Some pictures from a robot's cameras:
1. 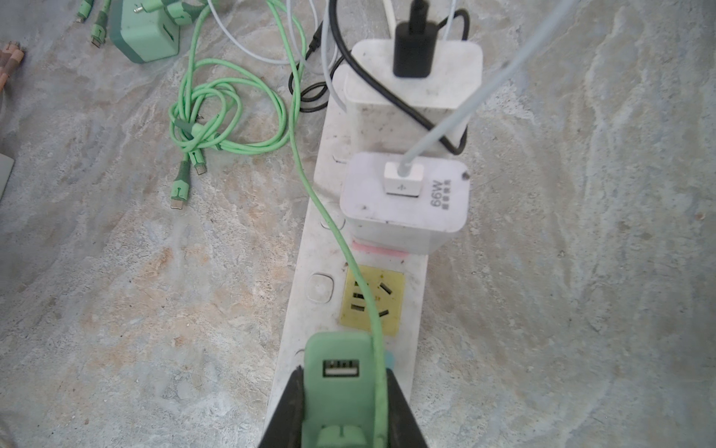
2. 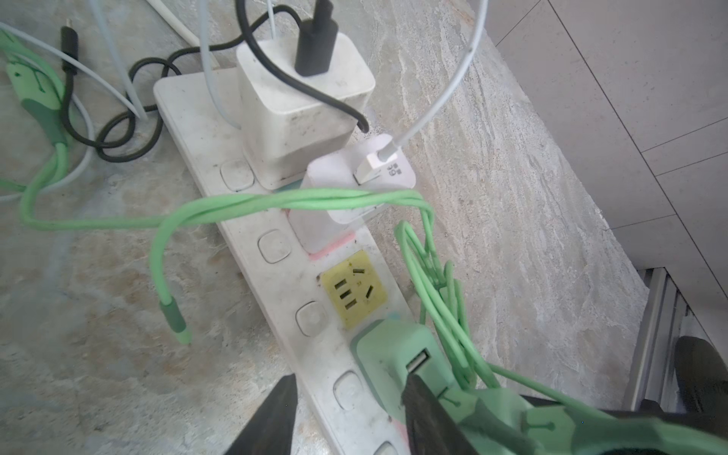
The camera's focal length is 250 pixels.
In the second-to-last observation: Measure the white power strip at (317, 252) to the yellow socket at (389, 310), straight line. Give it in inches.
2.1 inches.
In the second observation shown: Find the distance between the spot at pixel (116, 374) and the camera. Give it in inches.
5.0 inches.
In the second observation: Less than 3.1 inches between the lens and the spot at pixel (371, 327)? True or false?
False.
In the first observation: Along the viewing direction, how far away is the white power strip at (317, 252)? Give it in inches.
6.1 inches.
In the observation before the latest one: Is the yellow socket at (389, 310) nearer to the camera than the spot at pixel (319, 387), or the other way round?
The spot at pixel (319, 387).
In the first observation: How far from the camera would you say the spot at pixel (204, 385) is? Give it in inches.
7.1 inches.
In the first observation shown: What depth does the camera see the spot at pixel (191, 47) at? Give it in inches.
8.7 inches.
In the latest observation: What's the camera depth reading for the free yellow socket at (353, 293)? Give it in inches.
6.0 inches.
